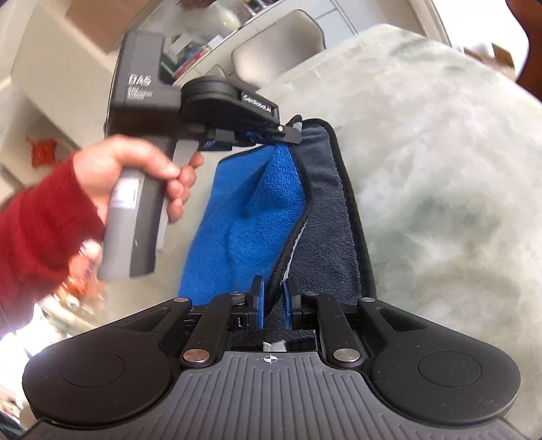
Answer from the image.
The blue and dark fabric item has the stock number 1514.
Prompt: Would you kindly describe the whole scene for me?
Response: A piece of blue and dark fabric lies on a pale, marbled surface, with two black gripper fingers in the foreground. A hand with a red sleeve holds a black device over the fabric from the left. The background is blurry and includes what looks like a light-coloured chair.

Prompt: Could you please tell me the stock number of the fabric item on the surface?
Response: The stock number of the fabric item is 1514.

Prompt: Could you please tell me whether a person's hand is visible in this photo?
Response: Yes, a person's hand is visible on the left side.

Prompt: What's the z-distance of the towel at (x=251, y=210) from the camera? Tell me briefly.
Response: It's 25.0 cm away.

